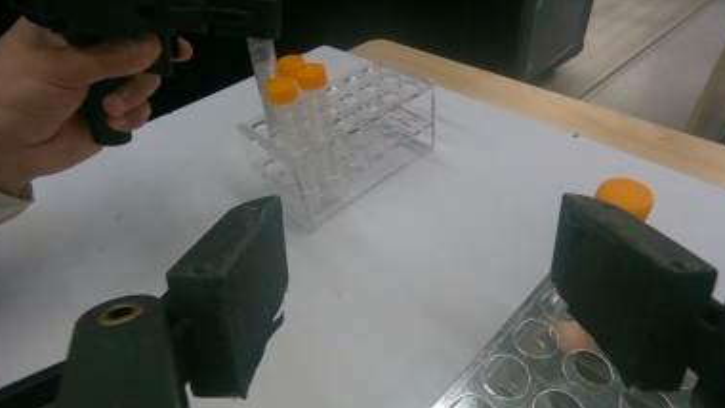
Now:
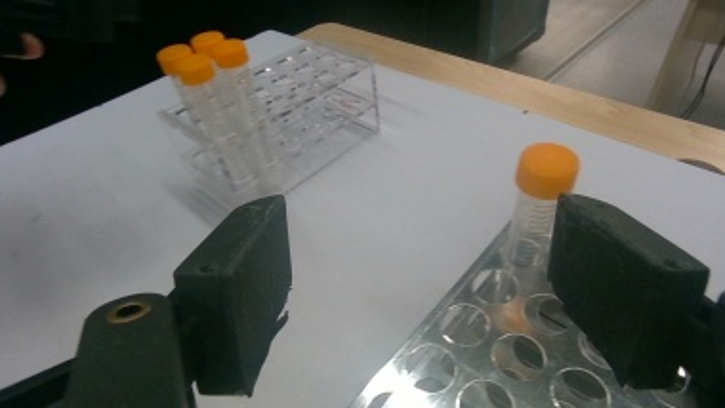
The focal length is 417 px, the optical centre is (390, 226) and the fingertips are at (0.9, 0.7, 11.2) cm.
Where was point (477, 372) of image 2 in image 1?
[550, 382]
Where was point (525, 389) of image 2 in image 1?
[594, 401]
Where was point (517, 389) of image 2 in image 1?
[586, 401]
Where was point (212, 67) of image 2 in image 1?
[296, 89]
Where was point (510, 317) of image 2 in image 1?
[575, 335]
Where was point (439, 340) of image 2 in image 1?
[514, 351]
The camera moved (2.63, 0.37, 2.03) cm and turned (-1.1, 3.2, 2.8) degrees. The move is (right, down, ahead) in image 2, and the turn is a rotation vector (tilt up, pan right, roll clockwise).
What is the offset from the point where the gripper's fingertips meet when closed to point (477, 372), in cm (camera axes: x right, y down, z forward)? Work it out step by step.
In image 1: (550, 382)
Lens distortion: small
Without the rotation = (550, 382) rotated by (1.1, -3.2, -2.8) degrees = (530, 363)
Parallax in x = 530 - 477 = 53 px
Pixels from centre = 530 - 390 = 140 px
Depth = (focal length * move right - pixels from centre * move ahead) / parallax = (417 * 2.63 - 140 * 2.03) / 53 = (1096.71 - 284.2) / 53 = 812.51 / 53 = 15.3 cm
Right of the camera = (x - centre x) * depth / focal length = (477 - 390) * 15.3 / 417 = 3.2 cm
Down from the camera = (y - centre y) * depth / focal length = (372 - 226) * 15.3 / 417 = 5.4 cm
Offset = (right, down, depth) - fingertips = (3.2, 5.4, 15.3) - (0.9, 0.7, 11.2) = (2.3, 4.7, 4.1) cm
Between the fingers? no
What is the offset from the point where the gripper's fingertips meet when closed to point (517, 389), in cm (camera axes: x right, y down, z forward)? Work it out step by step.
In image 1: (586, 401)
Lens distortion: small
Without the rotation = (586, 401) rotated by (1.1, -3.2, -2.8) degrees = (565, 379)
Parallax in x = 565 - 517 = 48 px
Pixels from centre = 565 - 390 = 175 px
Depth = (focal length * move right - pixels from centre * move ahead) / parallax = (417 * 2.63 - 175 * 2.03) / 48 = (1096.71 - 355.25) / 48 = 741.46 / 48 = 15.4 cm
Right of the camera = (x - centre x) * depth / focal length = (517 - 390) * 15.4 / 417 = 4.7 cm
Down from the camera = (y - centre y) * depth / focal length = (389 - 226) * 15.4 / 417 = 6.0 cm
Offset = (right, down, depth) - fingertips = (4.7, 6.0, 15.4) - (0.9, 0.7, 11.2) = (3.8, 5.3, 4.2) cm
Between the fingers? no
